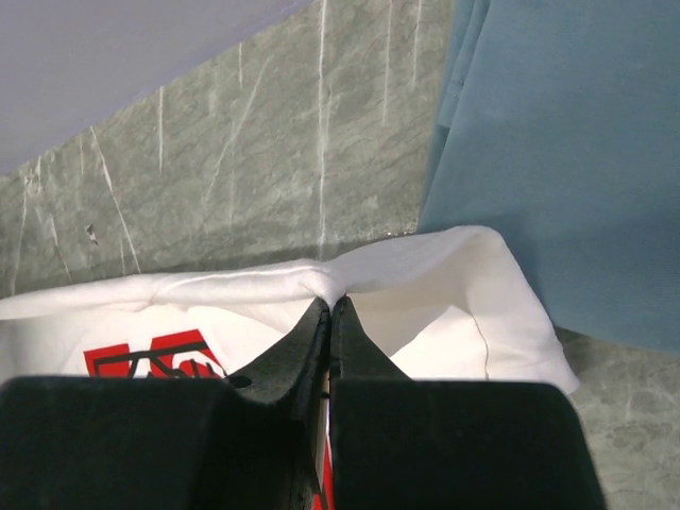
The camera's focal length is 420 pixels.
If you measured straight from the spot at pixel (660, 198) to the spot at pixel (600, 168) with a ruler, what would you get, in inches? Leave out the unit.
1.0
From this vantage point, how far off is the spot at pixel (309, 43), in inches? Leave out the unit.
10.4
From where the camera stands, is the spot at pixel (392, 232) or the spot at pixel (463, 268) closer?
spot at pixel (463, 268)
